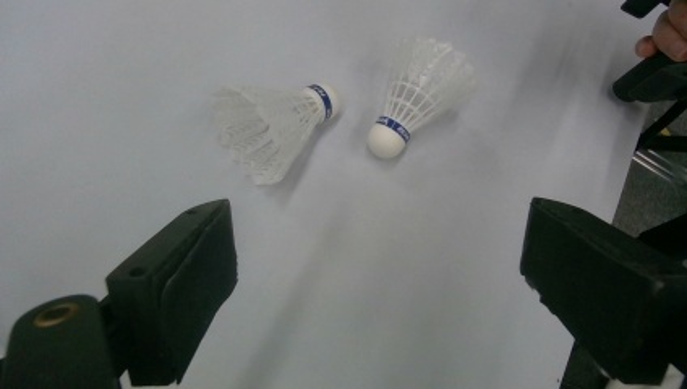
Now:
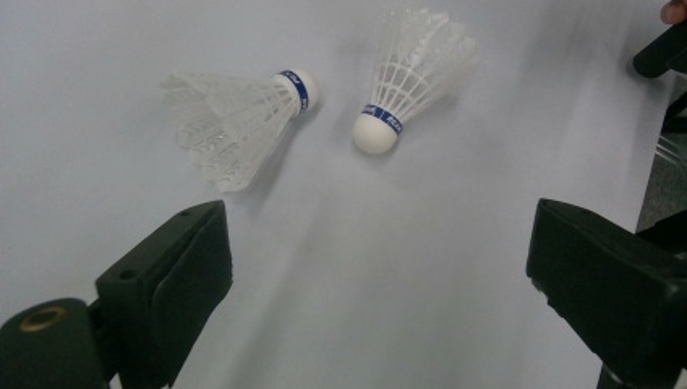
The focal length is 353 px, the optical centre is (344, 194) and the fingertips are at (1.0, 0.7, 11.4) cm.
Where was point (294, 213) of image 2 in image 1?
[315, 205]
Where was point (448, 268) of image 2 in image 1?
[446, 261]
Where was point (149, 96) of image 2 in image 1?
[196, 101]
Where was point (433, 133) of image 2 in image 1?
[436, 142]
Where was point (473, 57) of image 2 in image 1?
[472, 80]
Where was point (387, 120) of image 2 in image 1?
[397, 130]
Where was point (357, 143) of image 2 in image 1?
[371, 148]
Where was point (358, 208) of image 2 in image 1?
[370, 204]
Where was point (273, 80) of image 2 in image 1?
[303, 92]
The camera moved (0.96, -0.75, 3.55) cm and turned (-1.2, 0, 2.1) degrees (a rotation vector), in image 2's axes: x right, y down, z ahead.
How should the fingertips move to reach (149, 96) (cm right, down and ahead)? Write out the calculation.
In image 1: (196, 101)
Lens distortion: small
Corrected for the turn = (196, 101) rotated by (1.2, 0, -2.1) degrees = (192, 99)
Disparity in x = 192 - 149 = 43 px
Pixels from centre = 192 - 344 = -152 px
Depth = (focal length * move right - pixels from centre * move ahead) / disparity = (353 * 0.96 - (-152) * 3.55) / 43 = (338.88 - (-539.6)) / 43 = 878.48 / 43 = 20.4 cm
Right of the camera = (x - centre x) * depth / focal length = (149 - 344) * 20.4 / 353 = -11.3 cm
Down from the camera = (y - centre y) * depth / focal length = (96 - 194) * 20.4 / 353 = -5.7 cm
From the fingertips = (right, down, depth) - fingertips = (-11.3, -5.7, 20.4) - (1.0, 0.7, 11.4) = (-12.3, -6.4, 9.0) cm
Would closing now pinch that exact spot? no
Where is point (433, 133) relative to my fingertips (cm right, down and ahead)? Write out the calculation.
In image 1: (436, 142)
Lens distortion: small
Corrected for the turn = (436, 142) rotated by (1.2, 0, -2.1) degrees = (434, 131)
Disparity in y = 131 - 133 = -2 px, too small to triangulate
Estimated depth: about 23.0 cm
Right of the camera = (x - centre x) * depth / focal length = (433 - 344) * 23.0 / 353 = 5.8 cm
Down from the camera = (y - centre y) * depth / focal length = (133 - 194) * 23.0 / 353 = -4.0 cm
From the fingertips = (right, down, depth) - fingertips = (5.8, -4.0, 23.0) - (1.0, 0.7, 11.4) = (4.8, -4.7, 11.6) cm
Would closing now pinch that exact spot? no
